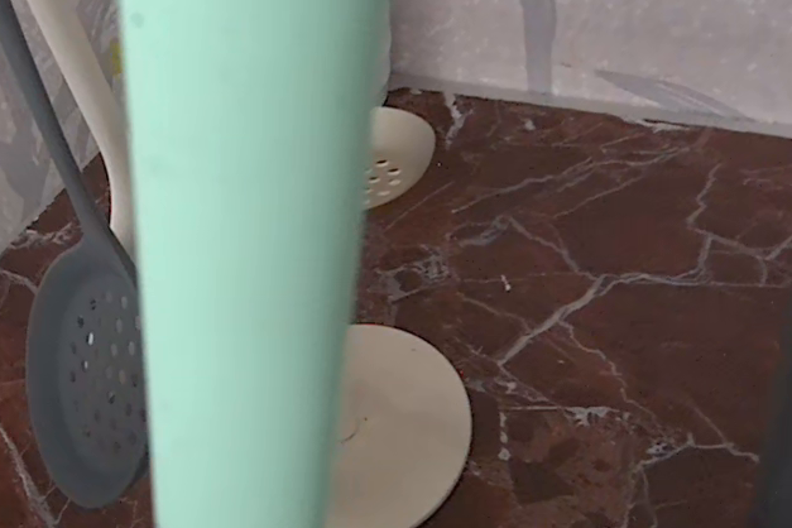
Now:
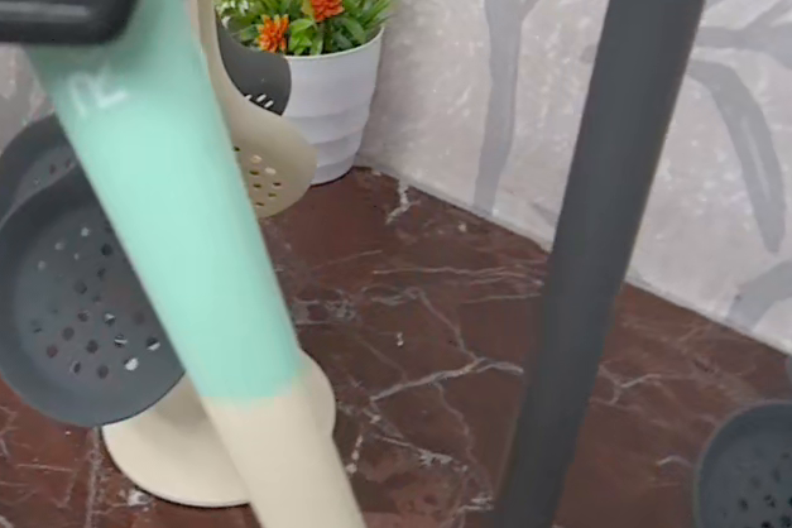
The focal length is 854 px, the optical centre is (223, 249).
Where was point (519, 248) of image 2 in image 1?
[599, 128]
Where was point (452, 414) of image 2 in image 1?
[592, 355]
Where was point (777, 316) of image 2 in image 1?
out of view
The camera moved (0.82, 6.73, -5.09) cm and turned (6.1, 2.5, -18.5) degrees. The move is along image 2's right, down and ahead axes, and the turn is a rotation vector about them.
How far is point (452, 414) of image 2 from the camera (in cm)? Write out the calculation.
Match in image 1: (592, 355)
Lens distortion: small, but non-square pixels can throw off triangulation
Depth ≈ 50.9 cm
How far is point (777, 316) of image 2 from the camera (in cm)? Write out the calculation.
Match in image 1: out of view, so can't triangulate
Depth ≈ 57.0 cm
